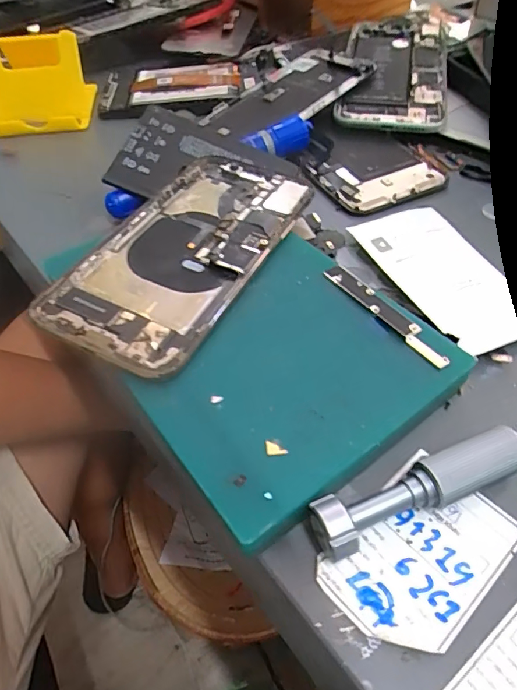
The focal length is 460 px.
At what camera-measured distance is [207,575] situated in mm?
565

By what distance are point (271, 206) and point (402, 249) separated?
0.07 metres

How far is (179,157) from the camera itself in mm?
264

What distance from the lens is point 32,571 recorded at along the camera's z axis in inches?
15.84

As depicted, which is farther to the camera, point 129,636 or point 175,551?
point 129,636

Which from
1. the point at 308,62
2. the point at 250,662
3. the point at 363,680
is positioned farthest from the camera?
the point at 250,662

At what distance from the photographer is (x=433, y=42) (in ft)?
1.19

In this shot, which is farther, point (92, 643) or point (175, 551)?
point (92, 643)

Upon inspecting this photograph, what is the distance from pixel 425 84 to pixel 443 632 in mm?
341

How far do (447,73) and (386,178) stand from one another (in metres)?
0.13

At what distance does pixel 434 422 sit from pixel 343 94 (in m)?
0.25

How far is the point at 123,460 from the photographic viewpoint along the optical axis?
617mm

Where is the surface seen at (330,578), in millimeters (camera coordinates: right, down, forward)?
(22, 70, 139)

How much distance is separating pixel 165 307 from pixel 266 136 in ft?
0.49

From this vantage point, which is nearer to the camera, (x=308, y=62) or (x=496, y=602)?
(x=496, y=602)

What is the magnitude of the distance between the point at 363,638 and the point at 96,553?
0.68 meters

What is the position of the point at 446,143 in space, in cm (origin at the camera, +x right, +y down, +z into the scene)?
(12.4, -13.3, 30.4)

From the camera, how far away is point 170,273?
0.20 metres

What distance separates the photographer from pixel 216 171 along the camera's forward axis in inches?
10.07

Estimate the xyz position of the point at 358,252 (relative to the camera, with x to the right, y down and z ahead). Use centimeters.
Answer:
(5.3, -4.9, 24.2)

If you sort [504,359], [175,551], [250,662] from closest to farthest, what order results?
[504,359] < [175,551] < [250,662]

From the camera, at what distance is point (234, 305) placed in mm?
193

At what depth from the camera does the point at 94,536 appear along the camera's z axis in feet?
2.25
